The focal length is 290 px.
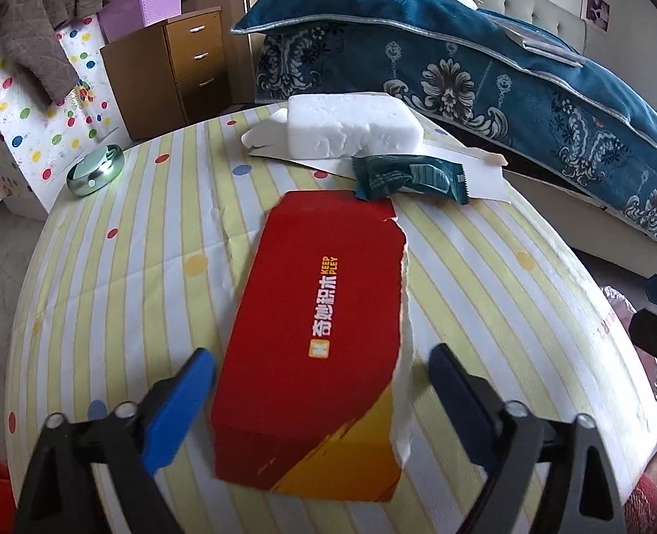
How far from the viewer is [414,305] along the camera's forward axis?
5.17 inches

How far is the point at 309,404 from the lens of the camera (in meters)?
0.097

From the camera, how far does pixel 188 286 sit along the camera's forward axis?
0.137m

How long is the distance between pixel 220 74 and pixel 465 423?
154.1cm

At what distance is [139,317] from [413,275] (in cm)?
14.5

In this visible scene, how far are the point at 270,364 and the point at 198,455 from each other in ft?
0.167

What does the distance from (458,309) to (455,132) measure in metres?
0.438

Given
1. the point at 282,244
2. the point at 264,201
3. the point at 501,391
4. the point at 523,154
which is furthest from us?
the point at 523,154

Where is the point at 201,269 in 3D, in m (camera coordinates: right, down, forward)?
(-0.068, 0.001, 0.144)

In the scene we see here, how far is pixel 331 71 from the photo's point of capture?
1.308 ft

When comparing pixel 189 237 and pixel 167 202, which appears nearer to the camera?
pixel 189 237

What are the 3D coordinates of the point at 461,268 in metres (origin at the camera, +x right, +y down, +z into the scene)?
(0.073, 0.000, 0.145)

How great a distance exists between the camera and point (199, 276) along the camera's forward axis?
141 millimetres

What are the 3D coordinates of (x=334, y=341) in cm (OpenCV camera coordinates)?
(0.2, 3.0, 11.3)

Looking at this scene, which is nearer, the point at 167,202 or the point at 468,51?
the point at 167,202

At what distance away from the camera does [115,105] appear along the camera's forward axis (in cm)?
95.1

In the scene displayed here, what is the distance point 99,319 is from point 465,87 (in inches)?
20.83

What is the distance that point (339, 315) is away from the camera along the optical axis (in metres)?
0.121

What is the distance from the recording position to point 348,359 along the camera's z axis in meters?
0.108

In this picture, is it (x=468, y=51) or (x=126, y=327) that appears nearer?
(x=126, y=327)

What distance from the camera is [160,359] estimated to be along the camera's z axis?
112 mm

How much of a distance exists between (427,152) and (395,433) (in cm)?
20.2

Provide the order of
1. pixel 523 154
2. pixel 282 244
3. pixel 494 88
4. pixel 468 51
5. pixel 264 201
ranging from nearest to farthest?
pixel 282 244 → pixel 264 201 → pixel 468 51 → pixel 494 88 → pixel 523 154
